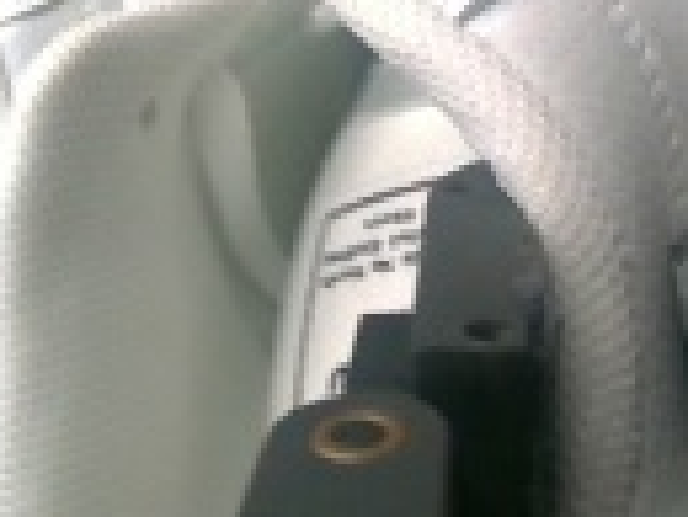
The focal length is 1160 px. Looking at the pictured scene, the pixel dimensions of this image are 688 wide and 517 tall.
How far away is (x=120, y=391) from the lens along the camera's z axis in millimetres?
142

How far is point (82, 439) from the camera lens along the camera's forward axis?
0.135m

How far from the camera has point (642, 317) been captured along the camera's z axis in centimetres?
9.5

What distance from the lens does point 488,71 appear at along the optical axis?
105 mm

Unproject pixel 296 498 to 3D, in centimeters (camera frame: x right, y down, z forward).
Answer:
(-0.2, 1.4, 7.0)

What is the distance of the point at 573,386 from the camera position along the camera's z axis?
3.67 inches

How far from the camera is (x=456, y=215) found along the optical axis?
0.335 ft

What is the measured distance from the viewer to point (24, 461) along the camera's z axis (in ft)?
0.421

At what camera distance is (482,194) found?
10.9cm

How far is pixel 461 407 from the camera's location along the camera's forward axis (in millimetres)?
80
